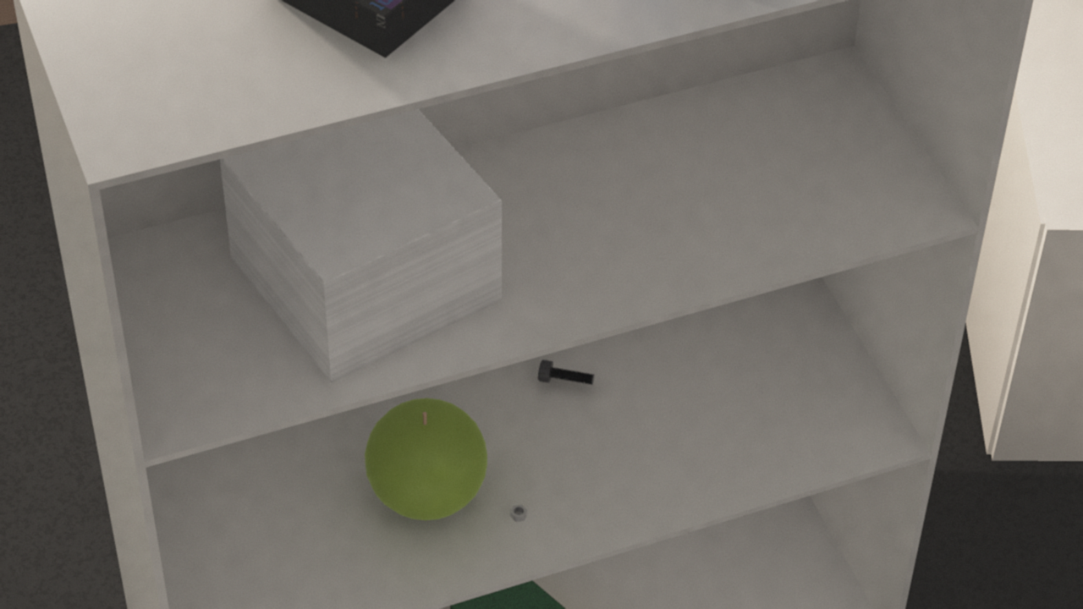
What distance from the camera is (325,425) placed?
168.7cm

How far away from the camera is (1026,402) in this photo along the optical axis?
1.907m

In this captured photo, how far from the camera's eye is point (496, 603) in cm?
180.9

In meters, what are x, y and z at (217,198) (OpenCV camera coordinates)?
(-0.193, -0.063, 1.509)

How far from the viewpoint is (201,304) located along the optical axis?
57.69 inches

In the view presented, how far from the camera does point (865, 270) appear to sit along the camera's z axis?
1703 millimetres

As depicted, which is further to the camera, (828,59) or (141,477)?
(828,59)

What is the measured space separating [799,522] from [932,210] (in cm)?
44.8

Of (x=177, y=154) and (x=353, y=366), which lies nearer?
(x=177, y=154)

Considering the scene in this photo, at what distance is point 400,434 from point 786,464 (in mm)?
263

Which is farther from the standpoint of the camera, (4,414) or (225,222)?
(4,414)

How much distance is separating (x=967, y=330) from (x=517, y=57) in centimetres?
85.2

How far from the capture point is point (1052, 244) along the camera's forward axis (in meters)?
1.777

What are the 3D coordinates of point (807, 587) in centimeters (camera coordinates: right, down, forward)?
(19.7, 20.9, 187.2)

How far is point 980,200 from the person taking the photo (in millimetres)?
1502

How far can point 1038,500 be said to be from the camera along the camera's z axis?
6.349 feet

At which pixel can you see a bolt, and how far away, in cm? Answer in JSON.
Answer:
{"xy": [562, 374], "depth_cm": 170.7}

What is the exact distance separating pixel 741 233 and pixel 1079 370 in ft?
1.553
